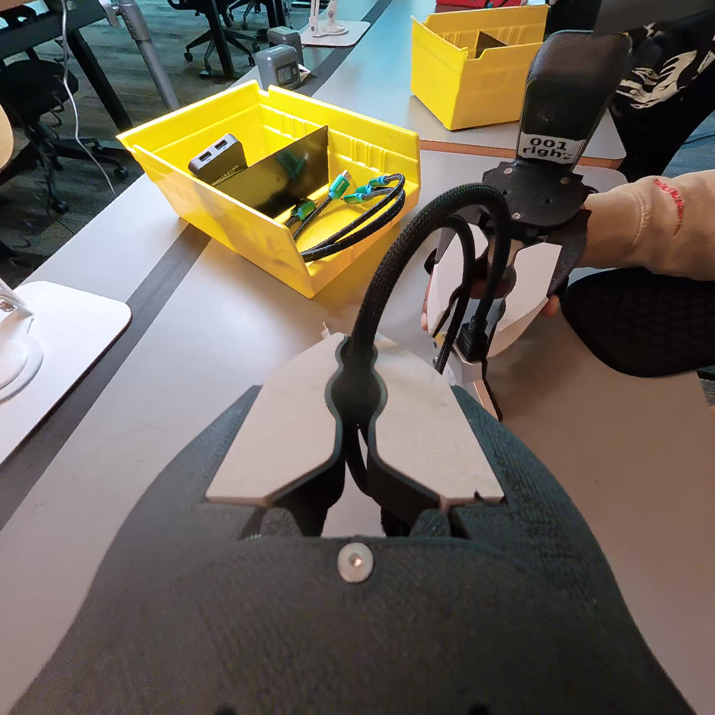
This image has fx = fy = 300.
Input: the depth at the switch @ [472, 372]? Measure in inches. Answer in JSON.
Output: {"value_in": 9.2}
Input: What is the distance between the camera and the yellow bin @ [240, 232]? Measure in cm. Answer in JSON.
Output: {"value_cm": 32.9}
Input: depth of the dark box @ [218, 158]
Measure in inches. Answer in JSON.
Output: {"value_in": 12.0}
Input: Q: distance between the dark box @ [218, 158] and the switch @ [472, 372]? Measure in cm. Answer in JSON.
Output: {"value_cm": 32.2}
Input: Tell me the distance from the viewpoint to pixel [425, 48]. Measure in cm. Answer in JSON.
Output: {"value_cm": 51.7}
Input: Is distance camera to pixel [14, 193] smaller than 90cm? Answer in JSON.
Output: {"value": false}
